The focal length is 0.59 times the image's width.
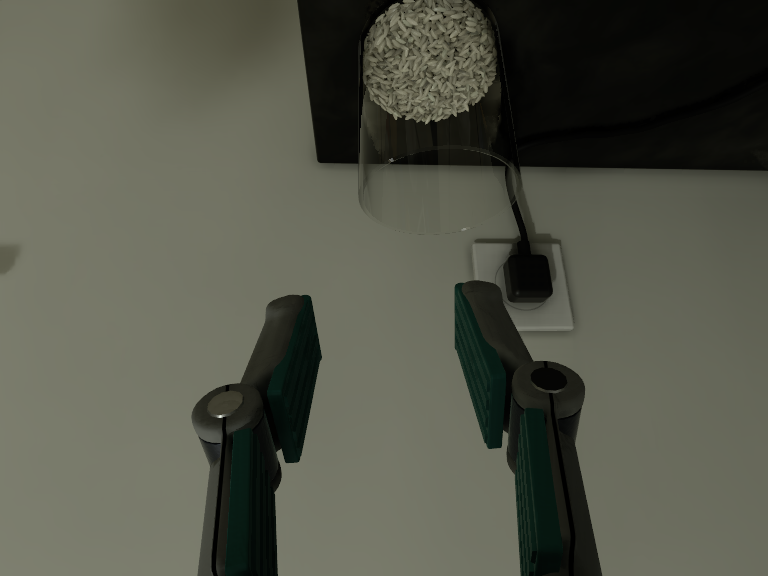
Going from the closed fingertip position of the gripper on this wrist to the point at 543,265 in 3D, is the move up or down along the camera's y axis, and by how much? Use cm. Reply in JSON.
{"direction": "up", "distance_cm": 3.7}

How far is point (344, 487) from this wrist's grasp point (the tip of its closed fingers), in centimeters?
25.9

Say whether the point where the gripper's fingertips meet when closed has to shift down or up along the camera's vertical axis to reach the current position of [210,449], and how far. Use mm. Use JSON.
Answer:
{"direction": "down", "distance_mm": 17}

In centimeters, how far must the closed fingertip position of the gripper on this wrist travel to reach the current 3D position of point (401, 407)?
25.5

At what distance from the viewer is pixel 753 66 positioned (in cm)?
35.3

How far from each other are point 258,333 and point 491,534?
24.3 centimetres

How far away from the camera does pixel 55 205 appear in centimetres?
42.5

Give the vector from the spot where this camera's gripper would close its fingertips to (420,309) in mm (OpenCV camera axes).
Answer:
(32, 2, 273)

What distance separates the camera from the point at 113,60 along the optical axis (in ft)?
1.605

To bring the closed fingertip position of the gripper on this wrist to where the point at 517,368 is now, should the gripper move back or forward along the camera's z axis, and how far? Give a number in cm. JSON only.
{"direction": "back", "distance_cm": 2.9}

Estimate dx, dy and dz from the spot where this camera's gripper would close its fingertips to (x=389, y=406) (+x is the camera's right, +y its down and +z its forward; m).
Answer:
(0.004, 0.080, 0.242)

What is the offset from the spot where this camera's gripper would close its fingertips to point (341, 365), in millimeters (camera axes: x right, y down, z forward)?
(-36, 48, 252)

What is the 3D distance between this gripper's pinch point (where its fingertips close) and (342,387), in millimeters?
256

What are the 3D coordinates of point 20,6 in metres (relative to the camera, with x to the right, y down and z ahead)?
(-0.402, -0.311, 0.509)

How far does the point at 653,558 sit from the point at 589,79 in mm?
371

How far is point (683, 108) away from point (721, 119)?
0.045 metres

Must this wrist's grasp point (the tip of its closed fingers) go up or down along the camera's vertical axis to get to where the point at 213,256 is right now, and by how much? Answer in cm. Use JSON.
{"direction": "up", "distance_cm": 4.6}

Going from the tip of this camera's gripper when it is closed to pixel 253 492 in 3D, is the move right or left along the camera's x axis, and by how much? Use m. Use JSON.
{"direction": "left", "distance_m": 0.024}

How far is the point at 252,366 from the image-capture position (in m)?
0.113

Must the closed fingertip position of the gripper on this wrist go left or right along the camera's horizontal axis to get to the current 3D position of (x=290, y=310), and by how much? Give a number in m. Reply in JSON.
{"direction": "left", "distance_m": 0.028}
